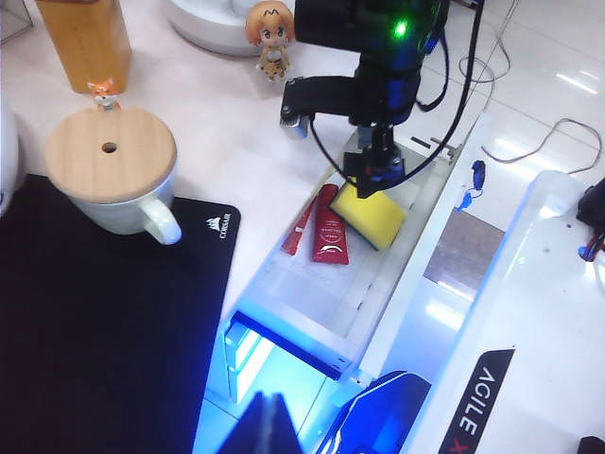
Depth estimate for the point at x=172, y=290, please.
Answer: Estimated at 0.395 m.
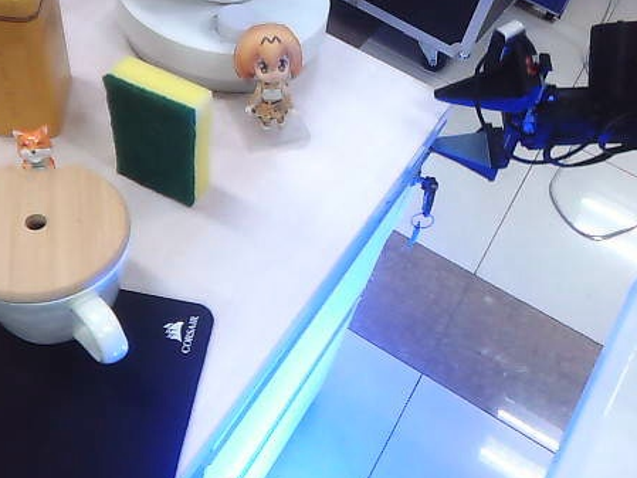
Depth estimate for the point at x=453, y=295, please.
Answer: Estimated at 1.405 m.
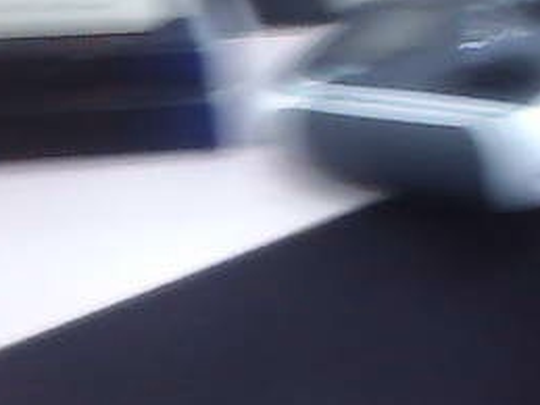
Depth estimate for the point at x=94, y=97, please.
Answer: Estimated at 0.440 m.
